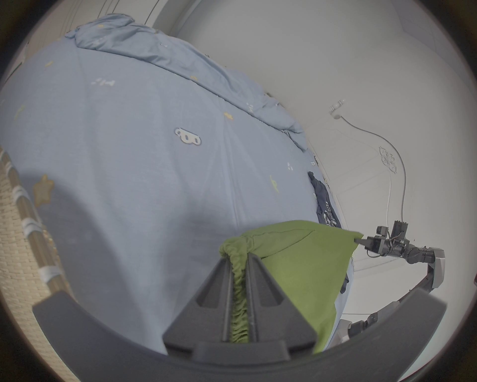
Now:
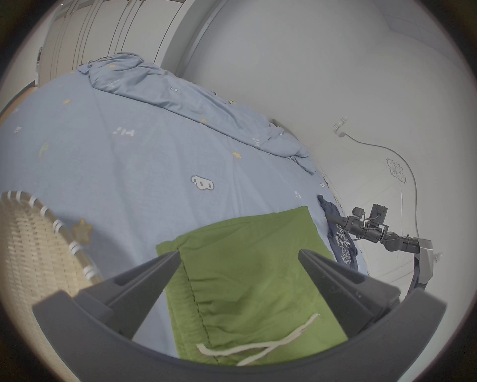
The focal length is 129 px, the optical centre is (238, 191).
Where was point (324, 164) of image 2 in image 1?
[316, 144]
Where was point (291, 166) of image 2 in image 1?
[284, 139]
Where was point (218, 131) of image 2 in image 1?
[209, 91]
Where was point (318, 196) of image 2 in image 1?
[309, 173]
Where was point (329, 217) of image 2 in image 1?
[319, 195]
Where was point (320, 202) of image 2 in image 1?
[311, 179]
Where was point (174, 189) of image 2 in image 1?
[154, 140]
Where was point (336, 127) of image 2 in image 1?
[332, 108]
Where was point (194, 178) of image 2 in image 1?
[179, 131]
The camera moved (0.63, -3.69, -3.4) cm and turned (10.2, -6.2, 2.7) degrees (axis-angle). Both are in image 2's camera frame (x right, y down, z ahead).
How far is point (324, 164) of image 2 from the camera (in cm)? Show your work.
In image 1: (316, 144)
Lens distortion: too large to triangulate
Depth by eye ~ 109.3 cm
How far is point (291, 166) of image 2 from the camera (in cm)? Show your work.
In image 1: (284, 139)
Lens distortion: small
With the camera's turn undone = (284, 139) rotated by (-10.2, 6.2, -2.7) degrees = (295, 160)
Parallax in y = 160 - 166 = -6 px, too small to triangulate
Depth by eye ~ 68.9 cm
